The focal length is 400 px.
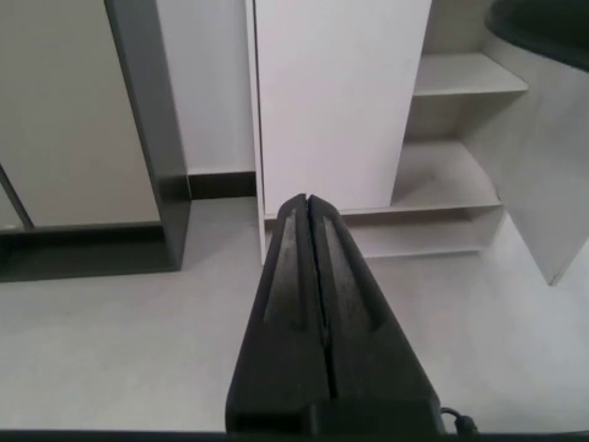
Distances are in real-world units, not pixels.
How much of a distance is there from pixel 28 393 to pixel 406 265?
2.420 feet

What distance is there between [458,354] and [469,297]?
0.454 ft

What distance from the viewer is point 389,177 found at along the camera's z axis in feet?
2.389

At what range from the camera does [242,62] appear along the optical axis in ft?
2.671

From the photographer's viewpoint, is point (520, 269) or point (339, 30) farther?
point (520, 269)

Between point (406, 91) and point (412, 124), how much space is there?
0.983 ft

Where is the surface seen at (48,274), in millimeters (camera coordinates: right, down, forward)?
(-500, 108, 775)

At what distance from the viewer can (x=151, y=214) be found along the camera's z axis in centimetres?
71.3

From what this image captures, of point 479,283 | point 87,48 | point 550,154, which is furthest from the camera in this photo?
point 479,283

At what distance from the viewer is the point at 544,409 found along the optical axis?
635 millimetres

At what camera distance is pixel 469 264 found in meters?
0.867

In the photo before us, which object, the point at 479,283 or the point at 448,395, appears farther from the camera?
the point at 479,283

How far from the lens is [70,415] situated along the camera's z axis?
0.592 meters

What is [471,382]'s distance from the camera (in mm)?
663

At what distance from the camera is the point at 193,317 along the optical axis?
74.0cm

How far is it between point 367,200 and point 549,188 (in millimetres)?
299

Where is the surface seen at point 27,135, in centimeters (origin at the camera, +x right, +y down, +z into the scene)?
(-41.4, -13.2, 59.1)

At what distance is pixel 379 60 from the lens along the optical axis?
0.595 meters

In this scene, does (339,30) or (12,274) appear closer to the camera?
(339,30)

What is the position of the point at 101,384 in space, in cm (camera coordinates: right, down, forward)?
(-32.1, 27.1, 63.3)

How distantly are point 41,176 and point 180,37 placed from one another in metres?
0.375

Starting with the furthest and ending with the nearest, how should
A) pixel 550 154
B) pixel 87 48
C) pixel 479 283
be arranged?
pixel 479 283, pixel 550 154, pixel 87 48

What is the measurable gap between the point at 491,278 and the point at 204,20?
77.1 cm
